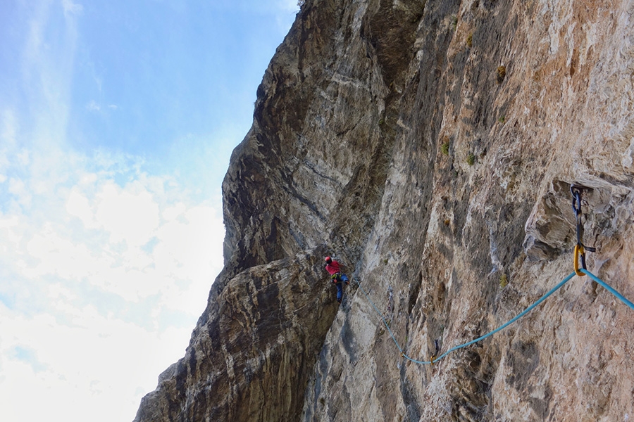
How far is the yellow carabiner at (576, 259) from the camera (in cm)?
457.8
